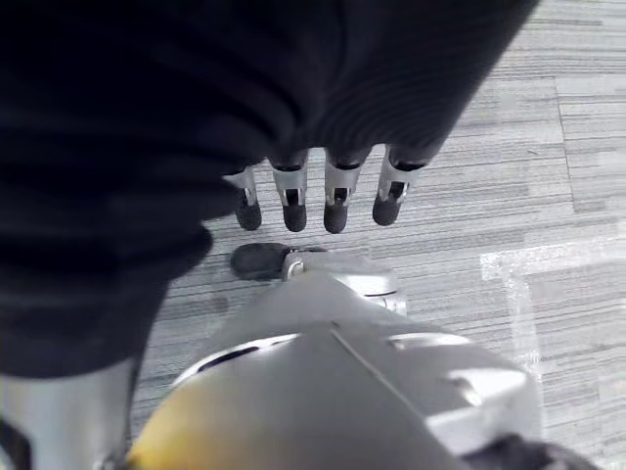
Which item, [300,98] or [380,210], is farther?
[380,210]

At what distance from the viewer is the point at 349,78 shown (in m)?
0.065

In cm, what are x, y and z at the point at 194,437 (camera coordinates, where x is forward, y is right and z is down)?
(10.2, -3.4, 6.2)

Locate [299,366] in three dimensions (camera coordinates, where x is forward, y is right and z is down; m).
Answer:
(0.118, 0.001, 0.045)

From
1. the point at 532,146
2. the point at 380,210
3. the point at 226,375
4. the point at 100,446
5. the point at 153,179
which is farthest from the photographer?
the point at 532,146

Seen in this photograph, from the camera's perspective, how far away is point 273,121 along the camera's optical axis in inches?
2.70

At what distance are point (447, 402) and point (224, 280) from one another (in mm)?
450

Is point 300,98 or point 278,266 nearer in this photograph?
point 300,98

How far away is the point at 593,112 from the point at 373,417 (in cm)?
90.6

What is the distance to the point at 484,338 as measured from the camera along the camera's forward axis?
0.597m

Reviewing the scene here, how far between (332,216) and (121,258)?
0.451 ft

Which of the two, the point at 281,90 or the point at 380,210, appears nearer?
the point at 281,90

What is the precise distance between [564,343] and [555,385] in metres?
0.086

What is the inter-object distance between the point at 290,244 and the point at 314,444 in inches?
18.02

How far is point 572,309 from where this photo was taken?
2.053 ft

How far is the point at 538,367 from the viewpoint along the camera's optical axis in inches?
23.80

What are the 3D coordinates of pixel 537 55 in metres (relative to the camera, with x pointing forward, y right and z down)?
(0.655, 0.513, -0.415)

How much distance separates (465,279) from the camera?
602 mm

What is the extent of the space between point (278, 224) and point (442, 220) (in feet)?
1.066

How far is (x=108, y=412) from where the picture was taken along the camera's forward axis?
91 mm

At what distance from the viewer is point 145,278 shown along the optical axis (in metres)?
0.071

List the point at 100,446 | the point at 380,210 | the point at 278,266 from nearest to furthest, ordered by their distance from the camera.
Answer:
the point at 100,446 < the point at 380,210 < the point at 278,266

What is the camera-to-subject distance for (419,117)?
0.079 meters
